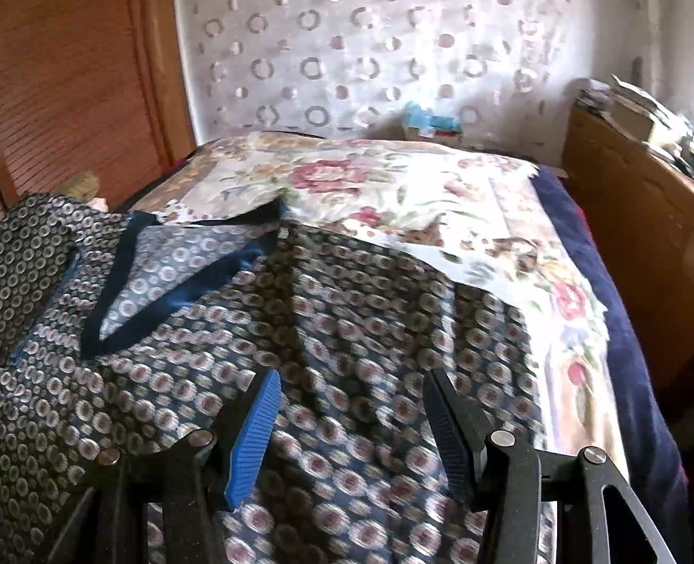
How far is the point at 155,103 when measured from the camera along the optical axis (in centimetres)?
98.9

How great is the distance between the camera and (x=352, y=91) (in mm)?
1663

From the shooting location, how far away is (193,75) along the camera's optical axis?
5.481 feet

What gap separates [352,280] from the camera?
260mm

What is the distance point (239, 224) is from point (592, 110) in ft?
6.124

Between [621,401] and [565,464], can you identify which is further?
[621,401]

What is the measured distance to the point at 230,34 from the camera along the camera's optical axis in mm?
1474

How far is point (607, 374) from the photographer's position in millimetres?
470

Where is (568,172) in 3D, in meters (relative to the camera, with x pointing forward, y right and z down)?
(1.511, 1.252, -0.632)

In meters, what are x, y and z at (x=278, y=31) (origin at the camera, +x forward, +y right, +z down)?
(1.454, -0.388, -1.416)

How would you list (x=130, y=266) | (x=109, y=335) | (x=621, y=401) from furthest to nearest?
(x=621, y=401), (x=130, y=266), (x=109, y=335)

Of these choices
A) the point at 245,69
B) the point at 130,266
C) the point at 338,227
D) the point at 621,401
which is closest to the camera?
the point at 130,266

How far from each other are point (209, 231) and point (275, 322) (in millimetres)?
155

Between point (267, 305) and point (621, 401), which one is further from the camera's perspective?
point (621, 401)

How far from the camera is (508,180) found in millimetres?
997

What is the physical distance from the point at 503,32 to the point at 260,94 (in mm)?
1439

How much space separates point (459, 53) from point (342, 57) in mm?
634

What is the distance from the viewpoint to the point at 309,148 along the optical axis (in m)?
1.209

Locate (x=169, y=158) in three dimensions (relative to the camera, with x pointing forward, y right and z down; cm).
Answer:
(115.8, -72.6, -51.2)

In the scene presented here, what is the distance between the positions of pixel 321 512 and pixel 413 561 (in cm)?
5.1

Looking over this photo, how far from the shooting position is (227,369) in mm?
201

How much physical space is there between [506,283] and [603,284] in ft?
2.032

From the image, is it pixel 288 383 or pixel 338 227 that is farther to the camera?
pixel 338 227
